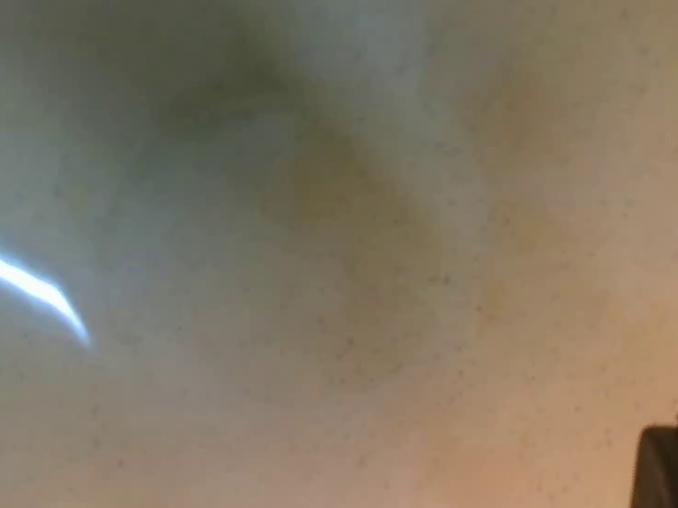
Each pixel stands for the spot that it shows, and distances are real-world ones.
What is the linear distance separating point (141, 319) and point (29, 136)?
4.6 cm

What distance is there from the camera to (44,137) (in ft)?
0.608

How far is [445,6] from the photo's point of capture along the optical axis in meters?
0.175

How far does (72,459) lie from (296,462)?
0.052 m

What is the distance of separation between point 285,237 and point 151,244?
2.9 cm

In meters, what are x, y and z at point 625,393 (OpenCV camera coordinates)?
(0.070, 0.034, 0.198)

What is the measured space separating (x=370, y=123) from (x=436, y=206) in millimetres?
24

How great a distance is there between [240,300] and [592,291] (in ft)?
0.267

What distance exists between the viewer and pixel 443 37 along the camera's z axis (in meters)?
0.177

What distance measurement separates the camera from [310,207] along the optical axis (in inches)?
7.40

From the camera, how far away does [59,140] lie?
0.185 metres

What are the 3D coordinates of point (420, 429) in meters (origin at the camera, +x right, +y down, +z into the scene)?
(0.020, 0.043, 0.203)

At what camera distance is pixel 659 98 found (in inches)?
7.02

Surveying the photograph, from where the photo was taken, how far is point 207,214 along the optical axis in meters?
0.189

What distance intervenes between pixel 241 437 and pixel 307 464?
0.017m

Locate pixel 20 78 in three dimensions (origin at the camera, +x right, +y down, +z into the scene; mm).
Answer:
(-65, -36, 182)

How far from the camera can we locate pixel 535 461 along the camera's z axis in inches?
8.04

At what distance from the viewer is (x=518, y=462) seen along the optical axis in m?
0.204
